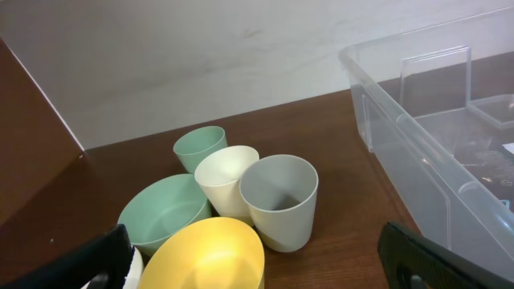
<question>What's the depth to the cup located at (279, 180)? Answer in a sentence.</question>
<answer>In this image, the depth of the cup located at (279, 180) is roughly 0.289 m.</answer>
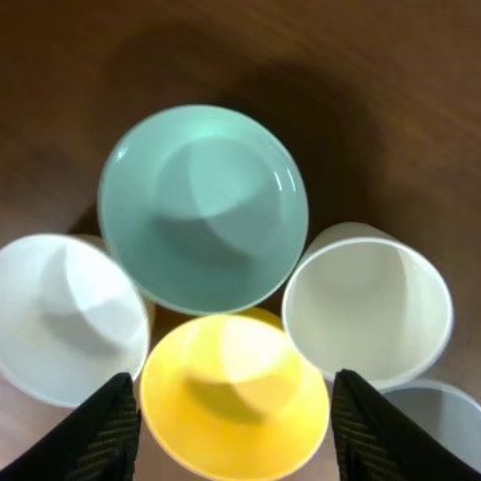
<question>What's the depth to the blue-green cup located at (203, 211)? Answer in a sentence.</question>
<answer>In this image, the depth of the blue-green cup located at (203, 211) is roughly 0.294 m.</answer>
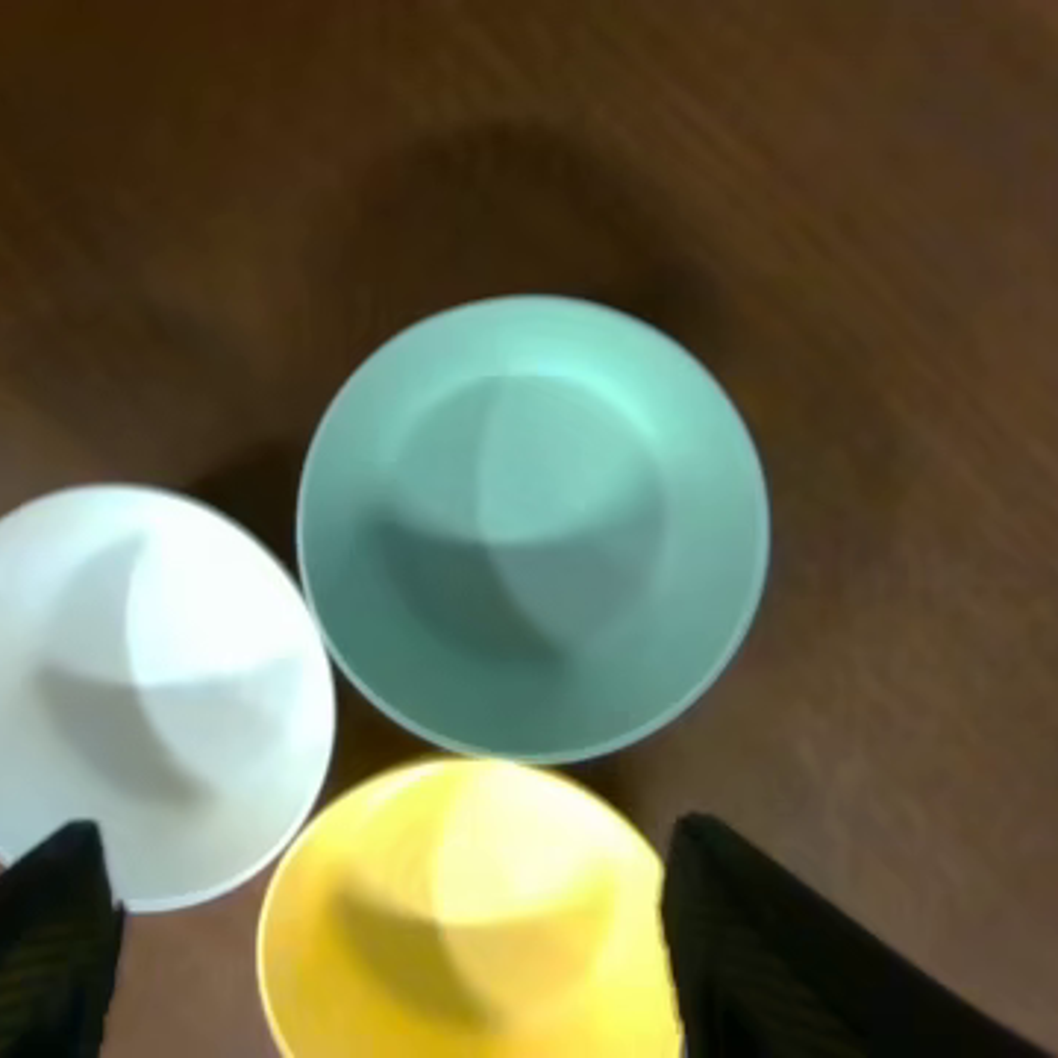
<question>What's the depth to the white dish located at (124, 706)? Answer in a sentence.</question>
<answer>In this image, the depth of the white dish located at (124, 706) is roughly 0.311 m.</answer>
